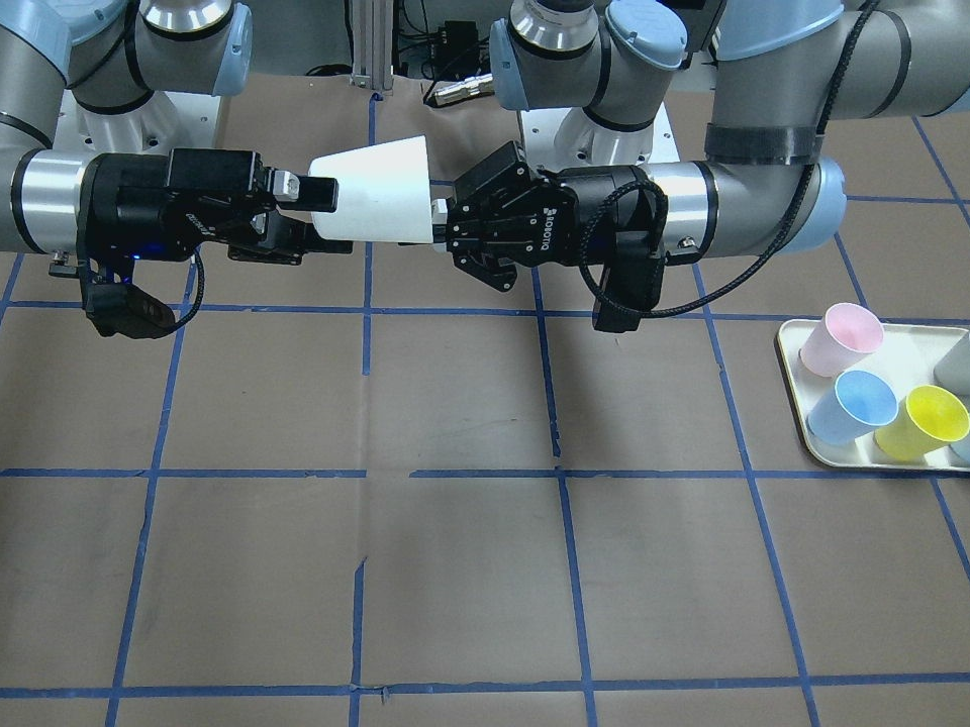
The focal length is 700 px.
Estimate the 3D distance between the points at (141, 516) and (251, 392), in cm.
19.6
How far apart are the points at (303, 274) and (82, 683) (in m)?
0.56
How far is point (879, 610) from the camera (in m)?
0.80
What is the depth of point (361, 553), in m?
0.80
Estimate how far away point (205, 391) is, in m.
0.90
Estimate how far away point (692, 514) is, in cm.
84.5
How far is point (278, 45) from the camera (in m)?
2.28
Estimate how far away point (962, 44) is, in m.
0.49
